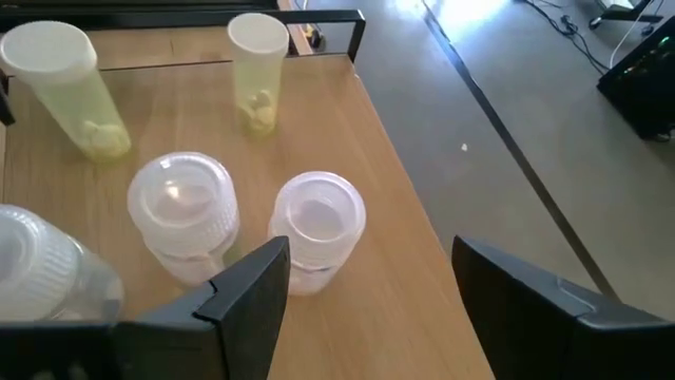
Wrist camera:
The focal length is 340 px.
| distance from fingertips to the white cap at (47,53) | 13.1 centimetres |
| distance from fingertips to the bottle at (59,284) | 9.7 centimetres |
